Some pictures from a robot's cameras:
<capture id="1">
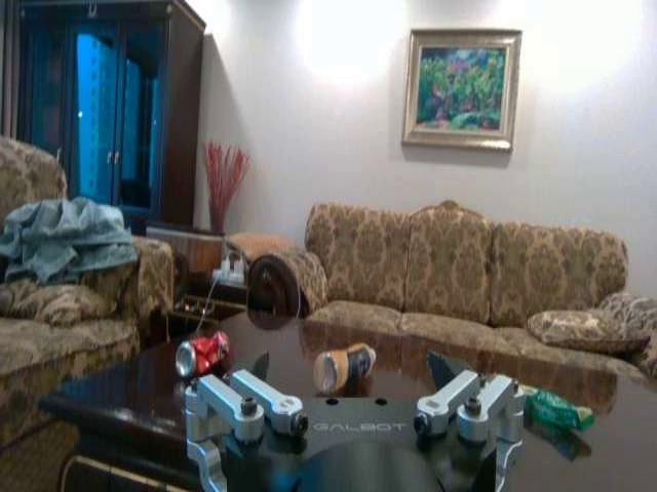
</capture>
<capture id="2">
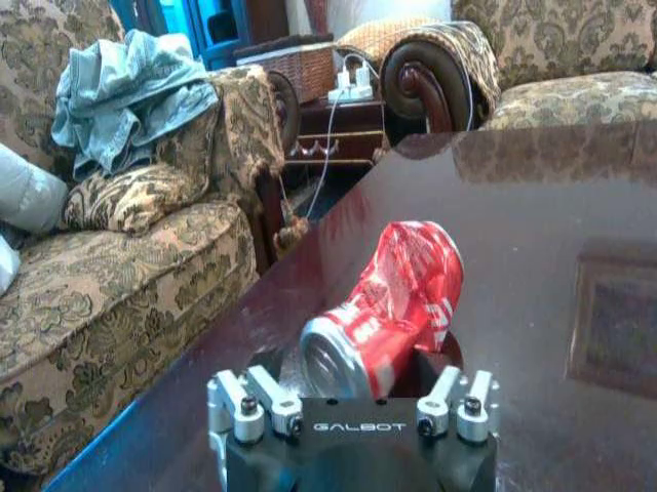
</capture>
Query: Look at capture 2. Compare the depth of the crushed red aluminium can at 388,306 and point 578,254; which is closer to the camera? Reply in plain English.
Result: Out of the crushed red aluminium can at 388,306 and point 578,254, closest to the camera is the crushed red aluminium can at 388,306.
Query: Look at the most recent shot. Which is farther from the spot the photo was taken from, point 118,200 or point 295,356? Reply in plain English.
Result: Comparing point 295,356 and point 118,200, the more distant object is point 118,200.
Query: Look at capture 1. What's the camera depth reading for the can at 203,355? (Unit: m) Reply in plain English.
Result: Relative to the camera, the can at 203,355 sits at a depth of 0.74 m.
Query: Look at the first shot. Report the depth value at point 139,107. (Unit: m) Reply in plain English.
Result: Seen from the camera, point 139,107 lies at a depth of 2.69 m.
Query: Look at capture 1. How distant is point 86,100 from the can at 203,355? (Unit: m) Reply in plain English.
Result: As the crow flies, the can at 203,355 to point 86,100 is 2.94 m.
